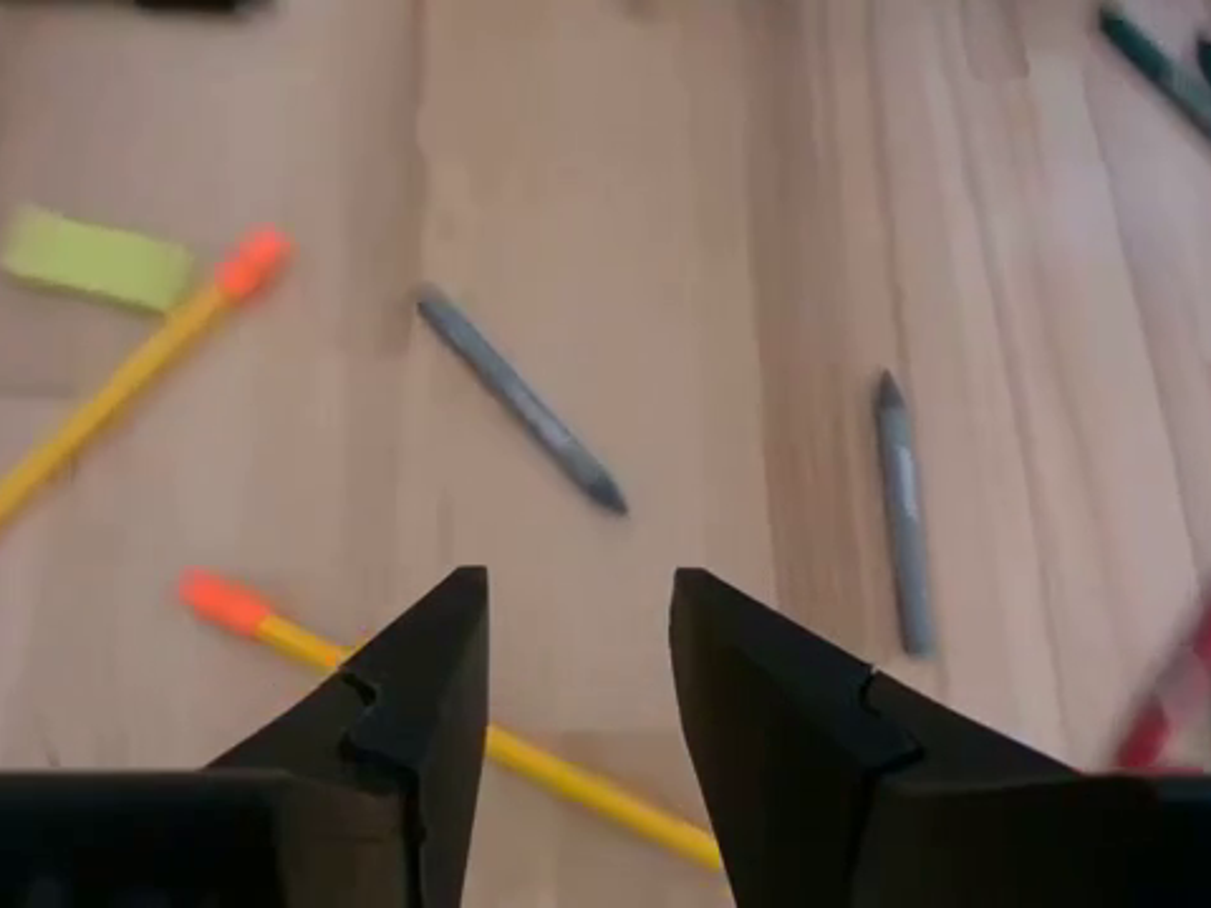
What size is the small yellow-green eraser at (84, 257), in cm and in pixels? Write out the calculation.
Actual span ≈ 5.1 cm
Endpoints: (6, 237), (184, 284)
Span in the image = sqrt((184 - 6)^2 + (284 - 237)^2) = 184 px
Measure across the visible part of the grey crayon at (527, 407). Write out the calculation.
Actual span ≈ 8.8 cm
Endpoints: (421, 292), (624, 513)
Span in the image = sqrt((624 - 421)^2 + (513 - 292)^2) = 300 px
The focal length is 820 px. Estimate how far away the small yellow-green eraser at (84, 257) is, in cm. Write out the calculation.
Depth = focal length * actual span / span in the image = 820 * 5.1 / 184 = 22.7 cm
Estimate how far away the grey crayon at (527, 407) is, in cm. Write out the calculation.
Depth = focal length * actual span / span in the image = 820 * 8.8 / 300 = 24.1 cm
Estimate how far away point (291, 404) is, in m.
0.233
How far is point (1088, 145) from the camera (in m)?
0.305
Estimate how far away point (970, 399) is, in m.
0.266
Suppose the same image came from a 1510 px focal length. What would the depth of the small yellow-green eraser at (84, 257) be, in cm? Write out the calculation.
Depth = focal length * actual span / span in the image = 1510 * 5.1 / 184 = 41.9 cm
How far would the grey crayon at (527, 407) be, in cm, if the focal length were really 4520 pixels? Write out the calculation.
Depth = focal length * actual span / span in the image = 4520 * 8.8 / 300 = 132.6 cm
